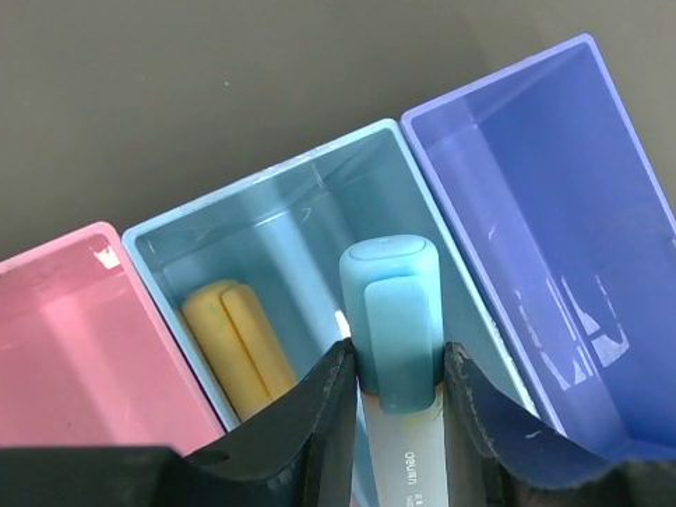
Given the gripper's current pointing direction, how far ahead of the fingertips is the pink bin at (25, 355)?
11 millimeters
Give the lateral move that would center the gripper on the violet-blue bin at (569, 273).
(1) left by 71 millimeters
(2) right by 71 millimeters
(2) right by 71 millimeters
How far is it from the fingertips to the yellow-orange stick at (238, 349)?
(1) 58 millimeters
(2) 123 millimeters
(1) 58 millimeters
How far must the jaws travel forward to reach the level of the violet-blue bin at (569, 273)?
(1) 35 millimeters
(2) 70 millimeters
(2) 70 millimeters
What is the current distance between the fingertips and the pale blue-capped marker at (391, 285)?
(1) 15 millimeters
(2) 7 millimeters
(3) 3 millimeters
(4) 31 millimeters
(4) 31 millimeters
